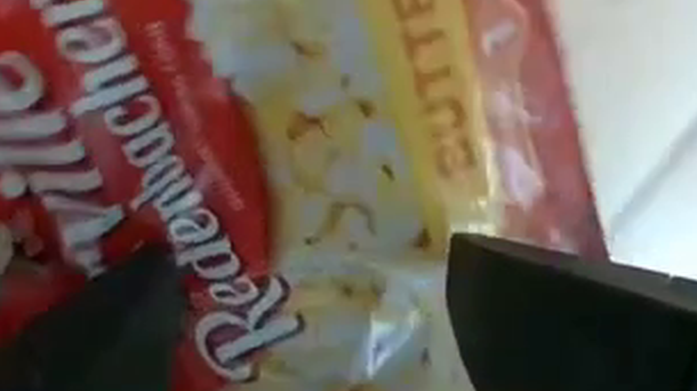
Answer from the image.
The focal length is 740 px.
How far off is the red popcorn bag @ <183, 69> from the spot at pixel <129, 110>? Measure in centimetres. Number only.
1.0
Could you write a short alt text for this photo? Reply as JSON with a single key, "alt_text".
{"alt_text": "Blurry close-up of a shiny red and yellow Orville Redenbacher package between two dark gripper fingers"}
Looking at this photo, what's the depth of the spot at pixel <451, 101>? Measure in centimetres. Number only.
12.1
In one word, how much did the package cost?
Unknown
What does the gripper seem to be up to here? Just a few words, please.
Grasping or releasing a package
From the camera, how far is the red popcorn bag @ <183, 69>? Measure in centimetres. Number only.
11.0
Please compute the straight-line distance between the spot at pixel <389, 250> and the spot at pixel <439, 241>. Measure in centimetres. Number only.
0.8
